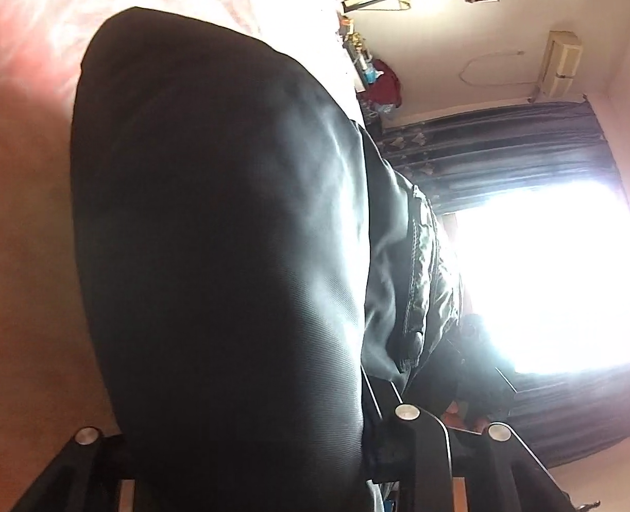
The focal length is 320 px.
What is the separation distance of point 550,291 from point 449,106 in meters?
1.92

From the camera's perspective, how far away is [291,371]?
0.07m

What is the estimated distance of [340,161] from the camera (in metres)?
0.10

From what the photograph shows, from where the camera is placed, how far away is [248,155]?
7.0cm

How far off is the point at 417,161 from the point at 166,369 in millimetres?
2939

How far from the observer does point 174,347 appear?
5.8cm

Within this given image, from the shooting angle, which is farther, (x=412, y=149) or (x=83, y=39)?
(x=412, y=149)

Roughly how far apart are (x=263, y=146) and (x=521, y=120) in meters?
3.27

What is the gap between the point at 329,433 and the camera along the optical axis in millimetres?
66

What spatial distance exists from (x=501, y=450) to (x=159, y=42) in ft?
0.47

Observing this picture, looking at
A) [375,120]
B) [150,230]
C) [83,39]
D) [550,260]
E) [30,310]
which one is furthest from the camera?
[375,120]

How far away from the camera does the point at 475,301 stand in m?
2.42

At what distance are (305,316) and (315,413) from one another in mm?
23

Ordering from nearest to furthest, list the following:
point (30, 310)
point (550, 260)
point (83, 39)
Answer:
1. point (30, 310)
2. point (83, 39)
3. point (550, 260)

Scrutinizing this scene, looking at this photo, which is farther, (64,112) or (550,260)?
(550,260)

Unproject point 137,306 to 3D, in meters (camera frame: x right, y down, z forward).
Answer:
(-0.038, 0.010, 0.059)

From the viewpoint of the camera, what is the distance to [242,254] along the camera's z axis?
2.57 inches

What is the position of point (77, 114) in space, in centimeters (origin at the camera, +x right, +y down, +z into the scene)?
(-6.9, -4.4, 6.8)

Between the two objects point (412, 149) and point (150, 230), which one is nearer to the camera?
point (150, 230)

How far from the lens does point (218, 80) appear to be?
2.82 inches

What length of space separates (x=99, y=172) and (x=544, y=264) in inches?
116.57

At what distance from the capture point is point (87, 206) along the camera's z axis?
0.206 ft

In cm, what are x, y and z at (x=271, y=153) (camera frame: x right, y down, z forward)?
(-1.0, -2.5, 7.4)
